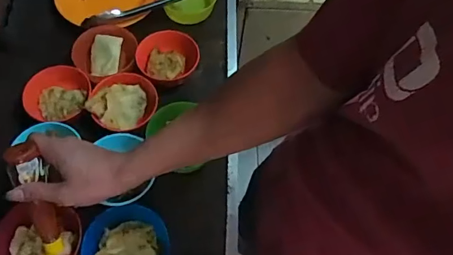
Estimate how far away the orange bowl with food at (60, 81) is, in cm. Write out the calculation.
Edge pixels: (22, 91), (90, 91)
Physical size ~ 11.7 cm
Apparent size = 90 - 22 = 68 px
Focal length ~ 420 px
Depth = focal length * physical size / apparent size = 420 * 11.7 / 68 = 72.3 cm
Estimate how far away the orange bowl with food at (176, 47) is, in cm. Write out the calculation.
Edge pixels: (134, 57), (200, 57)
Physical size ~ 11.9 cm
Apparent size = 200 - 134 = 66 px
Depth = focal length * physical size / apparent size = 420 * 11.9 / 66 = 75.7 cm
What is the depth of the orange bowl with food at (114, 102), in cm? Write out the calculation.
Edge pixels: (85, 104), (158, 104)
Physical size ~ 12.2 cm
Apparent size = 158 - 85 = 73 px
Depth = focal length * physical size / apparent size = 420 * 12.2 / 73 = 70.2 cm
